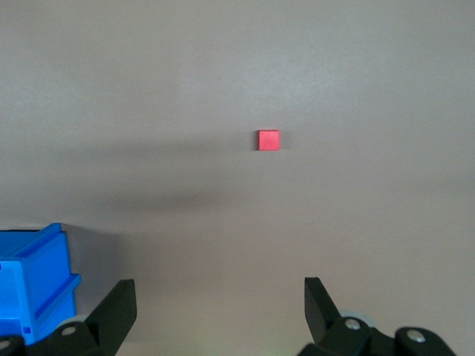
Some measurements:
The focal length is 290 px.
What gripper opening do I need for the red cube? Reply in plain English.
The red cube measures 4.1 cm across.
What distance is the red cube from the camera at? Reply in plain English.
The distance between the lens and the red cube is 51.2 cm.
